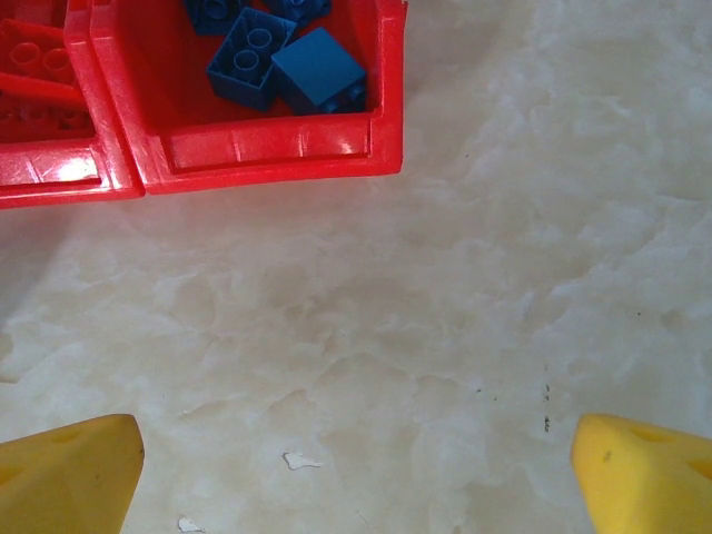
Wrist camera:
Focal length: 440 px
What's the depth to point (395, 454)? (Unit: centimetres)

19.4 cm

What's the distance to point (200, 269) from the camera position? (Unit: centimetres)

22.0 cm

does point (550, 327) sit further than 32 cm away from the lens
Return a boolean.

False

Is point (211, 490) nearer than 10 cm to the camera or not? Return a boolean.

False

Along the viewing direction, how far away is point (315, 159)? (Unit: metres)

0.201 m

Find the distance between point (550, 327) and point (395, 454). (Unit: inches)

3.8 in

